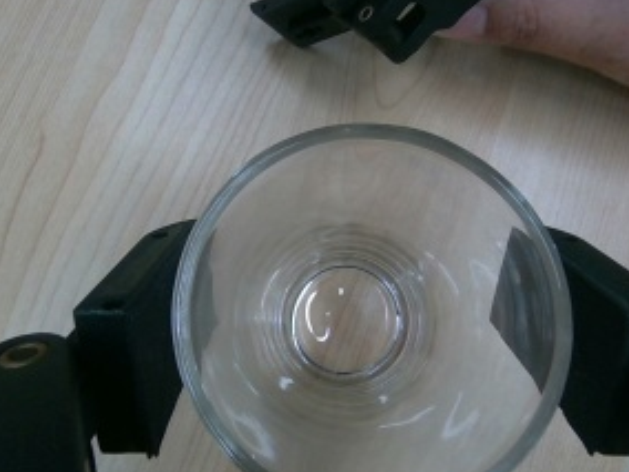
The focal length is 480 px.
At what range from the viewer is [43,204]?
0.193m

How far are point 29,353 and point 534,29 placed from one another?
17.1 centimetres

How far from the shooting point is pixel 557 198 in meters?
0.189

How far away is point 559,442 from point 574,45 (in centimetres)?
14.0

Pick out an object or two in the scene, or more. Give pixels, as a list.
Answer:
- clear empty drinking glass (373,315)

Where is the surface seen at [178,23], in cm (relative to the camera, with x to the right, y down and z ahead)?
(-5.9, -9.1, 20.6)

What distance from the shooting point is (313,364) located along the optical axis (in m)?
0.175

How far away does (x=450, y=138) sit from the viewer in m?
0.194

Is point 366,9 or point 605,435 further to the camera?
point 366,9

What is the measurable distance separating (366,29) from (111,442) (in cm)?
12.7

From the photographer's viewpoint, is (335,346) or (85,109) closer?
(335,346)

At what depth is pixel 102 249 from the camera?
0.189 meters

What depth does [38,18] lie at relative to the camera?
208 mm

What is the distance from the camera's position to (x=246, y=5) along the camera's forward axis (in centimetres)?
20.7

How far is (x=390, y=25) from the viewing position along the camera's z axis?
14.4 centimetres

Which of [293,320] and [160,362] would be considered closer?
[160,362]

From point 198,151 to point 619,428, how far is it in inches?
6.57

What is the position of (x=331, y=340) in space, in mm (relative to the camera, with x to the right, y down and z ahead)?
(6, 38, 177)
